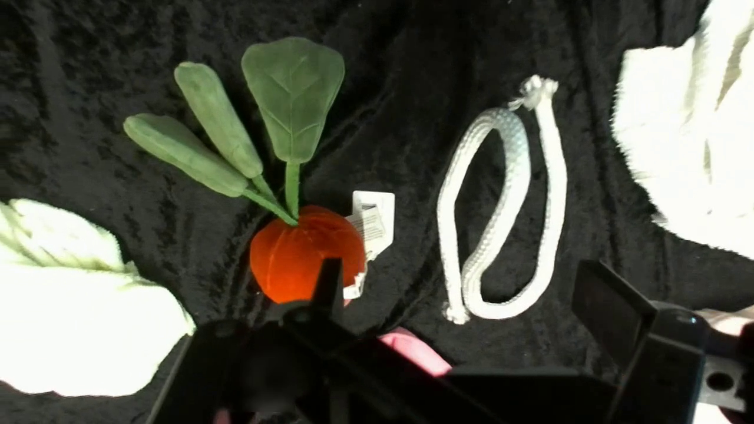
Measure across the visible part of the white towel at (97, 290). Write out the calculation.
Actual size ~ 13.3 cm
Opposite edges: (97, 227), (97, 395)
Apparent size = 395 - 227 = 168 px
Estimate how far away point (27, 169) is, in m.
0.300
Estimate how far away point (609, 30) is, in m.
0.306
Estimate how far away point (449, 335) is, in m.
0.402
